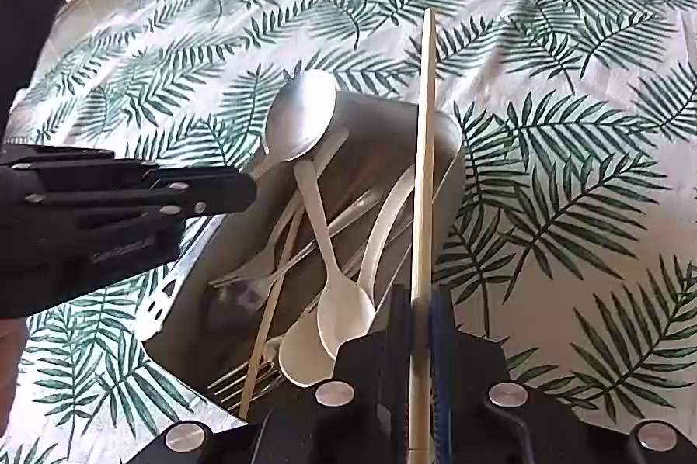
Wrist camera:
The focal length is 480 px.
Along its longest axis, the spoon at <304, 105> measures 55 millimetres.
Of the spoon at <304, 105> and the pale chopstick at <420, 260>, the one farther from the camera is the spoon.
